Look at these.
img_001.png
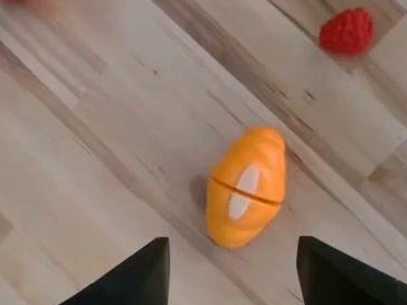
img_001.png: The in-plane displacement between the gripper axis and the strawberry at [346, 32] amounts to 6.3 cm right and 6.8 cm up.
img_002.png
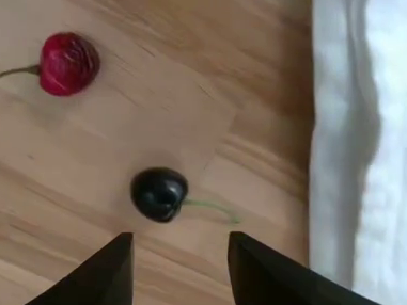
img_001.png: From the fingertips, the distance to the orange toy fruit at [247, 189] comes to 8.2 cm.
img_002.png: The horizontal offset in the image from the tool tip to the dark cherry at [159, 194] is 0.8 cm left.
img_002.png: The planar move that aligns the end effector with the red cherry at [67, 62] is 4.2 cm left and 5.4 cm up.
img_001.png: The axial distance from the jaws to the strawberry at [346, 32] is 10.5 cm.
